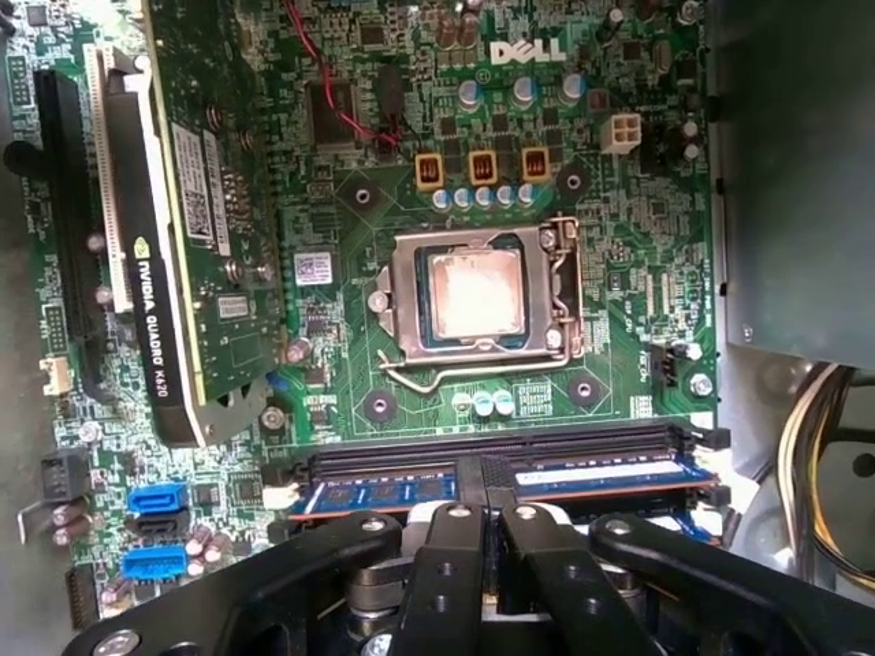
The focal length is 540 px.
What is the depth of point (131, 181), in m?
0.121
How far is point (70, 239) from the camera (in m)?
0.182
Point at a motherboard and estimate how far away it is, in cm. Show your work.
Pixel: (429, 212)
Endpoints: (39, 309), (713, 286)
Apparent size = √((713 - 39)² + (309 - 286)²) = 674 px
Actual size ≈ 24.3 cm
Distance from the camera = focal length · actual size / apparent size = 540 · 24.3 / 674 = 19.5 cm
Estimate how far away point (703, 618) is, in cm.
9.3
